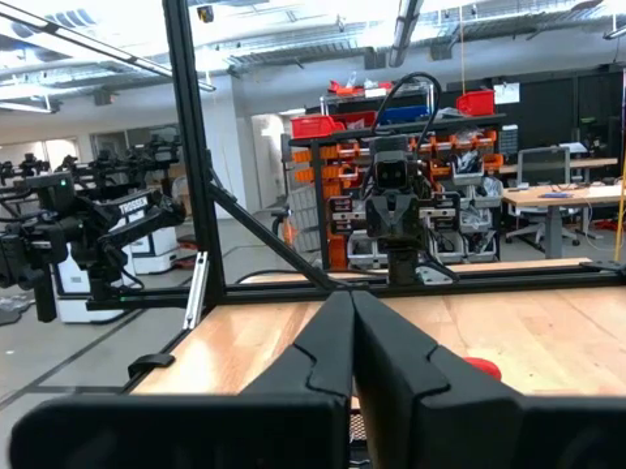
How far away does the surface at (341, 164) sit from the point where this was shot? [centimeters] Just the number.
259

What depth does the camera see the surface at (329, 255) at? [centimeters] Just the number.
256

Tell me how far into the scene the surface at (5, 395) sits, measured from the camera. [centimeters] Just the number.
229

Which is farther from the spot the photo was taken from, the surface at (480, 206) or the surface at (51, 80)?
surface at (51, 80)

How distant is the surface at (420, 276) from the surface at (341, 164)? [centimeters] Just the number.
189

For the log: distance between the surface at (480, 206) and the surface at (562, 199)? [centimeters] Just the number.
50

